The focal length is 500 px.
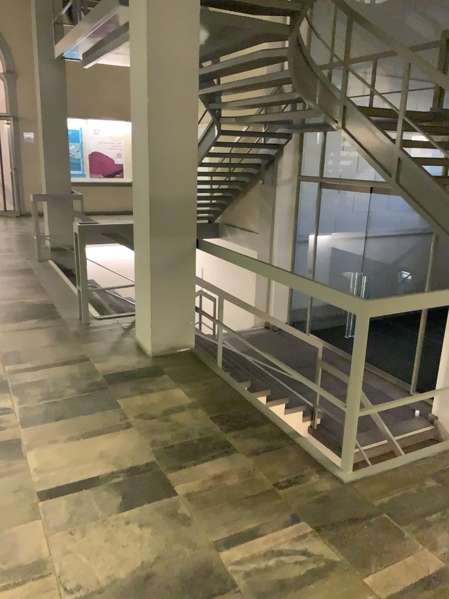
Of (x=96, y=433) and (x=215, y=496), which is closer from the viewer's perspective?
(x=215, y=496)

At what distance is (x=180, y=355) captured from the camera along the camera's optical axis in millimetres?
3879

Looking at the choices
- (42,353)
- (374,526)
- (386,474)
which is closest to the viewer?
(374,526)

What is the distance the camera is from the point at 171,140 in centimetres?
347

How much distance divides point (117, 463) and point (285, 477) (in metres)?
0.83

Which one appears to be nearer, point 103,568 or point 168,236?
point 103,568

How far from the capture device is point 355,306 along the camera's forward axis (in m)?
2.34

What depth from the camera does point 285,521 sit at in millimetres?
2113

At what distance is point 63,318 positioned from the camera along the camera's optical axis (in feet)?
15.0

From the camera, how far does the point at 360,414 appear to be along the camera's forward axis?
247 cm

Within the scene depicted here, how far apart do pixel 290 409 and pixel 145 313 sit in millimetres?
1419

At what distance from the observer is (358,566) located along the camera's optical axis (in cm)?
190

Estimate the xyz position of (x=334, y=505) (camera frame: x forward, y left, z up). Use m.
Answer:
(2.22, -0.50, -0.95)

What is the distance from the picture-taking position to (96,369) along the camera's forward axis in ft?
11.7

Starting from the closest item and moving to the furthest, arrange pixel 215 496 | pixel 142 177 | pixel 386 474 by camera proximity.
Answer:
pixel 215 496 < pixel 386 474 < pixel 142 177

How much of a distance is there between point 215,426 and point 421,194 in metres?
3.00

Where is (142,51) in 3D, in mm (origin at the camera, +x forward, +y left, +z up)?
(3238, 527, 1570)

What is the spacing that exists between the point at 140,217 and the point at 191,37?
1263mm

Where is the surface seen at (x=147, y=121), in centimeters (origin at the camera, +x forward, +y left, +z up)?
(336, 52, 116)

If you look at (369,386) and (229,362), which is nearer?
(369,386)

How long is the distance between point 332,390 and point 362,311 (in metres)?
0.52

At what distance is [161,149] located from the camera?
346 centimetres

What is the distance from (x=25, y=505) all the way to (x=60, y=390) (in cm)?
111
